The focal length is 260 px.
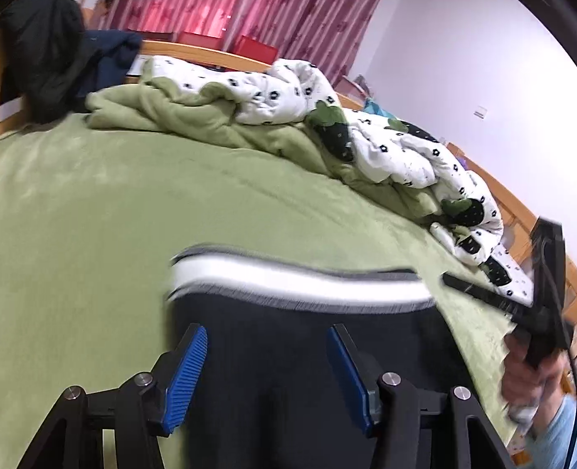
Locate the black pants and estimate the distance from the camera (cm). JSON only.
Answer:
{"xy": [296, 366], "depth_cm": 18.7}

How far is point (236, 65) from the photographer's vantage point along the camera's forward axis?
30.57 inches

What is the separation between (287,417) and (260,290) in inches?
4.66

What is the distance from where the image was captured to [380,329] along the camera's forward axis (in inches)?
10.08

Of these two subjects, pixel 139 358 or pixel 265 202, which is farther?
pixel 265 202

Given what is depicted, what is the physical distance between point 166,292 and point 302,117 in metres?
0.639

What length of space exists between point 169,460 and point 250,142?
0.700 m

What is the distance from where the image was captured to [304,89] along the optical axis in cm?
69.1

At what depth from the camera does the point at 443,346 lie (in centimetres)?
26.7

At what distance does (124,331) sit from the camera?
18.2cm

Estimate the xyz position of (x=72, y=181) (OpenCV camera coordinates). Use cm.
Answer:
(-35.3, -10.3, 30.9)

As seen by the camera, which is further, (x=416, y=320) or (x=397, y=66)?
(x=397, y=66)

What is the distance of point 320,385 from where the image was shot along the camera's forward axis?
0.179 meters

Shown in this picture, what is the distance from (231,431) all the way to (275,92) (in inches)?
27.87

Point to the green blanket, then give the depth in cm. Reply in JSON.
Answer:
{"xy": [63, 233], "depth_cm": 22.8}

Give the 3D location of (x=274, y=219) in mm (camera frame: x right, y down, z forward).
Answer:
(-24, -25, 438)

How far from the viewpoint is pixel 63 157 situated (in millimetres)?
347

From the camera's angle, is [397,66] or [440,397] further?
[397,66]

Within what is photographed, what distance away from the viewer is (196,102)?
0.564m
